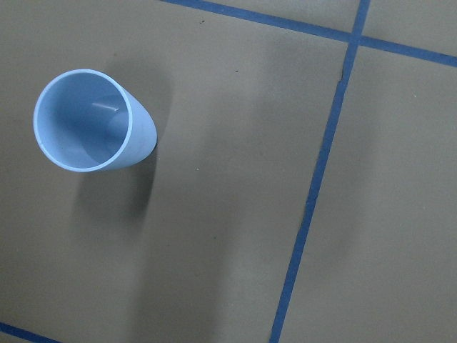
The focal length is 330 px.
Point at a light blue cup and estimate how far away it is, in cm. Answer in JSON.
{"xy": [91, 126], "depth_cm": 31.5}
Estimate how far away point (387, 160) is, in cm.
33.0
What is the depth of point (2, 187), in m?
0.362
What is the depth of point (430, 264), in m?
0.325
